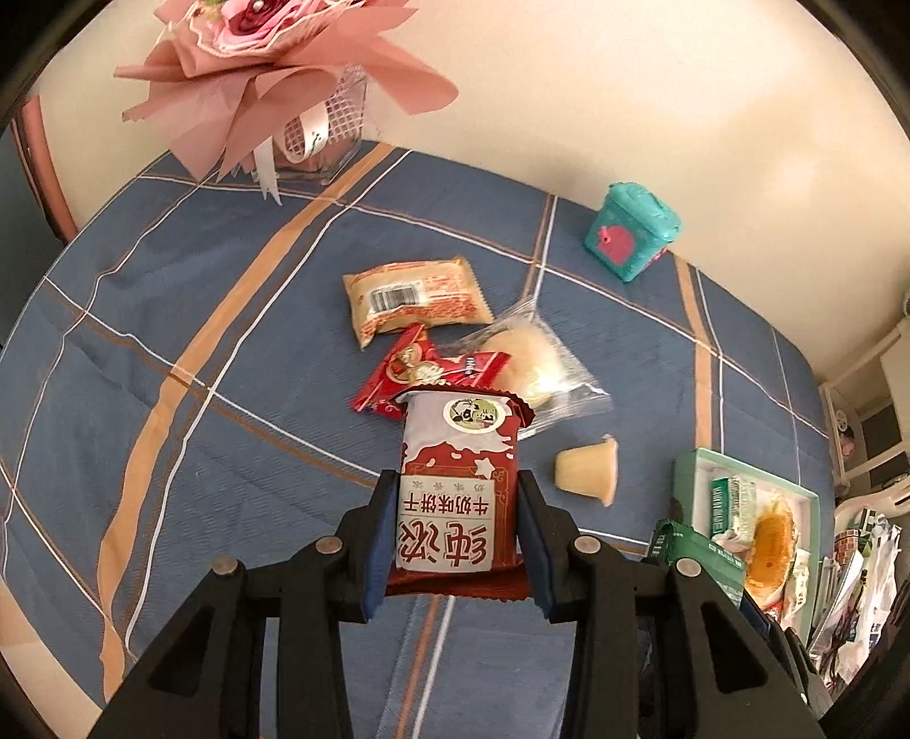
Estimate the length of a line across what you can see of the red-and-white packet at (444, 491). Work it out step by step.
Actual span ≈ 3.7 cm
Edges: (399, 490), (515, 493)
Span in the image = sqrt((515 - 399)^2 + (493 - 490)^2) = 116 px
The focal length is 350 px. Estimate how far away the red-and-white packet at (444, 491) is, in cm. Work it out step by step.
Depth = focal length * actual span / span in the image = 350 * 3.7 / 116 = 11.2 cm
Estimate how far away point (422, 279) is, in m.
0.232
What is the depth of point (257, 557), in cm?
16.7
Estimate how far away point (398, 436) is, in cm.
21.9
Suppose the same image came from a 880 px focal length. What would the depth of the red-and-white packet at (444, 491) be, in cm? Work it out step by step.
Depth = focal length * actual span / span in the image = 880 * 3.7 / 116 = 28.1 cm
